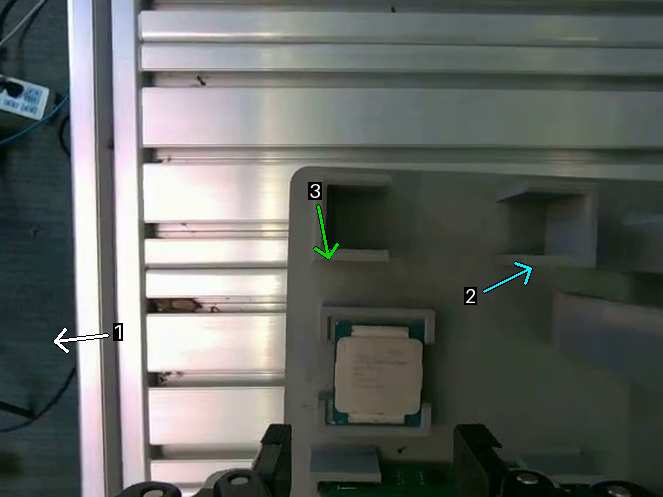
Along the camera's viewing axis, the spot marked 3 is 8 inches out.
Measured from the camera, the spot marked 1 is 42 inches away.
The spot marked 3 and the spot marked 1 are 43 inches apart.
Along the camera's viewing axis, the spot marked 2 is 10 inches out.
